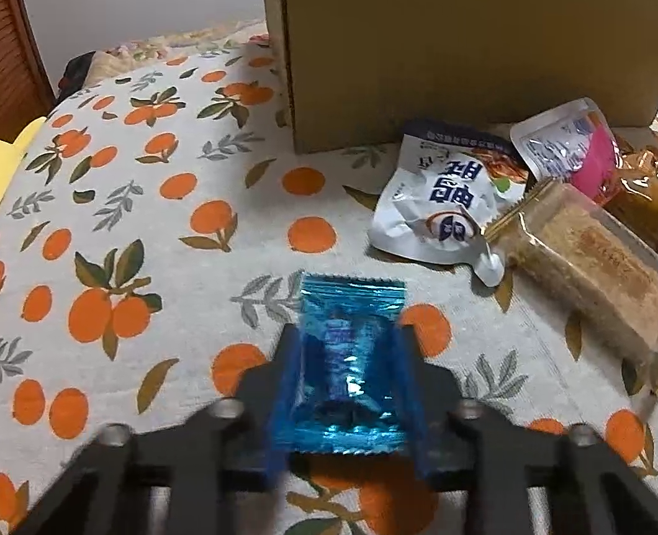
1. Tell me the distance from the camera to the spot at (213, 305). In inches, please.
5.5 inches
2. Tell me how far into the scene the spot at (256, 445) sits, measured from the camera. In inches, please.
2.9 inches
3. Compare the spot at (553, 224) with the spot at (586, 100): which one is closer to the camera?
The spot at (553, 224)
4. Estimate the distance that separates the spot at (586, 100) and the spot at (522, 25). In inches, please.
2.7 inches
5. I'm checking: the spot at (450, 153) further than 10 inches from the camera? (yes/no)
No
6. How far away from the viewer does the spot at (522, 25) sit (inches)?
5.7 inches
